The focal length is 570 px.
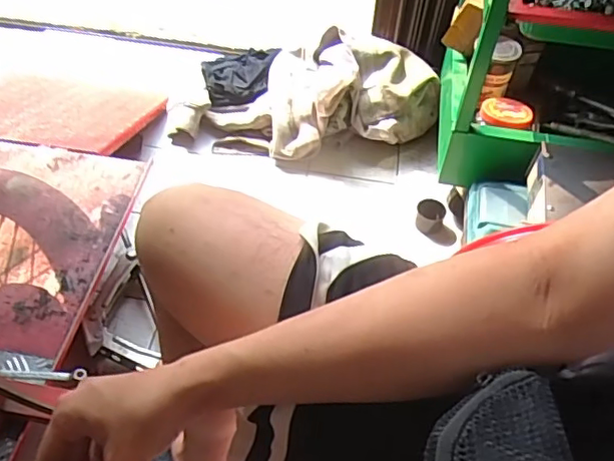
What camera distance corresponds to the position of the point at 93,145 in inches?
39.45

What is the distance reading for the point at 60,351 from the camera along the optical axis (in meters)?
0.76

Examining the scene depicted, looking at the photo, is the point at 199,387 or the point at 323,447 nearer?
the point at 199,387

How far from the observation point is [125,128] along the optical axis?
1110 mm

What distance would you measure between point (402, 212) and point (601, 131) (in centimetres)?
41.1

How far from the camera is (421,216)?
1.13 m

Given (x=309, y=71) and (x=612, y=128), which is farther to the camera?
(x=309, y=71)

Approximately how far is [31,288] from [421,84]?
2.817 feet

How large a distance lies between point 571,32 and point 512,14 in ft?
0.36

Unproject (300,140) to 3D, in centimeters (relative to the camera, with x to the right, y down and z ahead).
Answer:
(-1.3, -18.9, 120.6)

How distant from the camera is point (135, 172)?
37.85 inches

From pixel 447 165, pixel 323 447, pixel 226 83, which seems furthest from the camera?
pixel 226 83

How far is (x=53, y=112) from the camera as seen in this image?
3.683 ft

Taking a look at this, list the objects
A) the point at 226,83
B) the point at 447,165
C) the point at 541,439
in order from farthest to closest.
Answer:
the point at 226,83 → the point at 447,165 → the point at 541,439

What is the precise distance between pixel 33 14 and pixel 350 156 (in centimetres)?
199.7

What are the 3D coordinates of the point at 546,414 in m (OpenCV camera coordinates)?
(0.129, 0.099, 0.309)

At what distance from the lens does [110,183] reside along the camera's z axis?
0.94 meters

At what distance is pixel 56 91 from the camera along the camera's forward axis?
48.20 inches

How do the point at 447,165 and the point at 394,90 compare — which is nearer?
the point at 447,165

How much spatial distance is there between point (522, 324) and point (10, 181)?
844 mm

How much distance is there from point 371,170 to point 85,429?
950 millimetres

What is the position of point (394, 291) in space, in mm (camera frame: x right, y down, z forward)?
(56, 39, 370)

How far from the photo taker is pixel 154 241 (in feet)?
1.53
